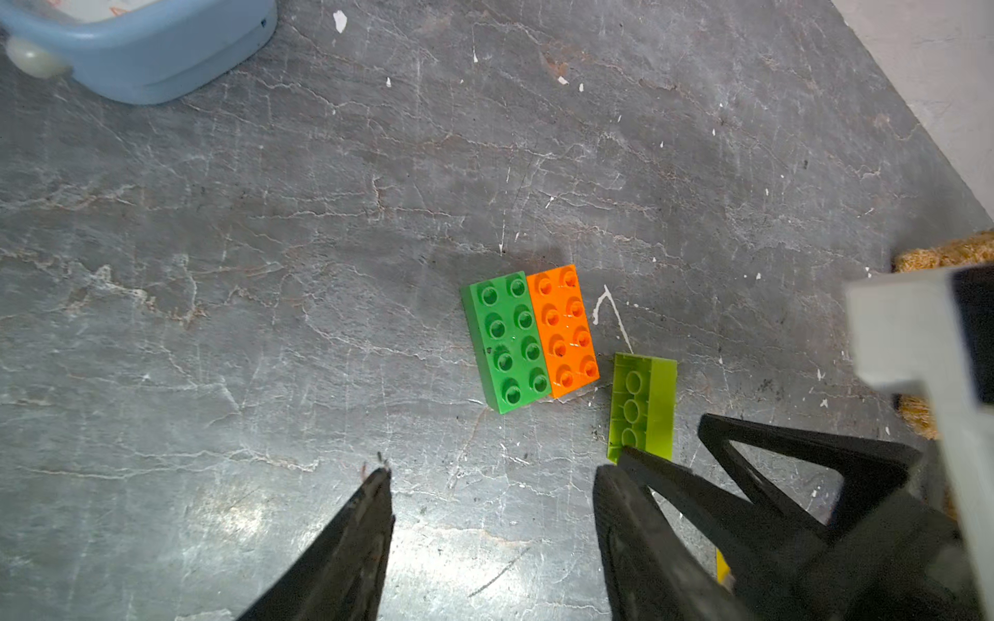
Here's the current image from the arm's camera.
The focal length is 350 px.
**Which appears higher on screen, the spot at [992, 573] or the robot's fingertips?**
In the image, the robot's fingertips appear higher than the spot at [992, 573].

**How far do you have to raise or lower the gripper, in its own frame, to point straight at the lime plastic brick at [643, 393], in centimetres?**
The up/down move of the end effector in its own frame that lines it up with the lime plastic brick at [643, 393] is 5.0 centimetres down.

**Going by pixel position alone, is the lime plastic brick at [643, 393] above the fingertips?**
Yes.

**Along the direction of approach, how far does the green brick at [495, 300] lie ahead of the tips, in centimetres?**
The green brick at [495, 300] lies ahead of the gripper tips, along the gripper axis, by 9.2 centimetres.

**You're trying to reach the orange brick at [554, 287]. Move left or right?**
To center on the orange brick at [554, 287], the arm must translate right.

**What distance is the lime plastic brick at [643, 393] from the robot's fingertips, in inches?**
Measured at the fingertips, my distance to the lime plastic brick at [643, 393] is 5.4 inches.

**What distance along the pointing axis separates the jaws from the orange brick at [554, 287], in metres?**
The remaining forward travel before the fingers are even with the orange brick at [554, 287] is 0.109 metres.

